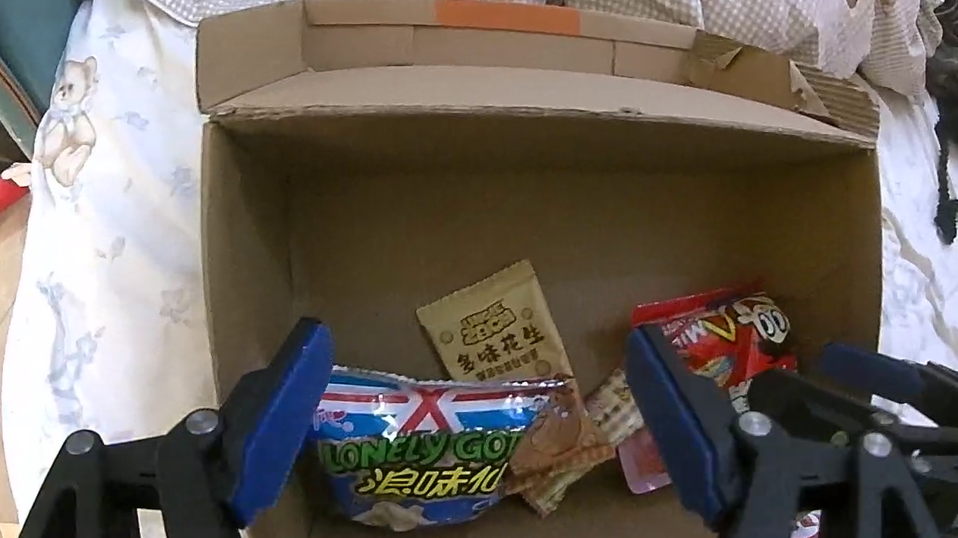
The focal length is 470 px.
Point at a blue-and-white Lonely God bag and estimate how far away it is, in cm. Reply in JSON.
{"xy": [421, 464], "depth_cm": 15.5}
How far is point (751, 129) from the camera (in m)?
0.145
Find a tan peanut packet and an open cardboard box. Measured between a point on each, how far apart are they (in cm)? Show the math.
Tan peanut packet: pixel (497, 327), depth ≈ 21.4 cm
Open cardboard box: pixel (247, 266), depth ≈ 13.8 cm
Gap in the image plane ≈ 9.2 cm
Depth gap = 21.4 − 13.8 = 7.6 cm
Total distance = √(gap in the image plane² + depth gap²) = √(9.2² + 7.6²) = 11.9 cm
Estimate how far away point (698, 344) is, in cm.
20.3
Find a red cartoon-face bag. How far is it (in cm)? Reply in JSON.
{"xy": [732, 335], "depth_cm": 20.0}
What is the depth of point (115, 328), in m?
0.213
